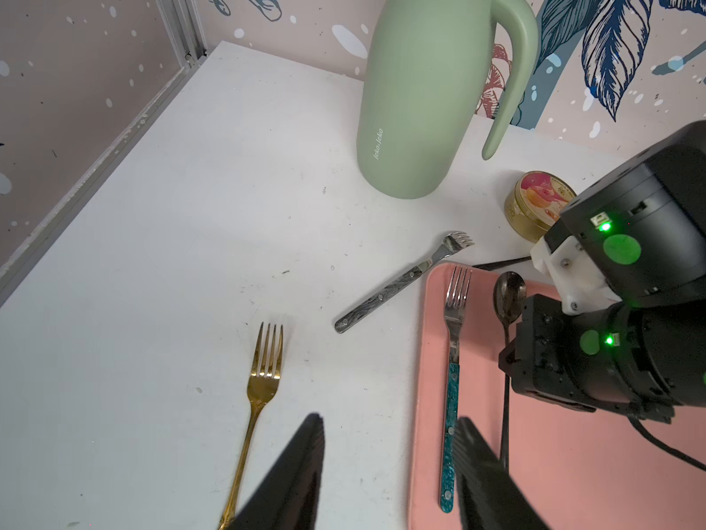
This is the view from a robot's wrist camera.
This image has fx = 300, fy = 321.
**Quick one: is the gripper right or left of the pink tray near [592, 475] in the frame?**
Left.

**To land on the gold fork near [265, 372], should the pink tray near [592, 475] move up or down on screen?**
Up.

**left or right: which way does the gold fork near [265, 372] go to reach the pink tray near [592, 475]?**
Right.

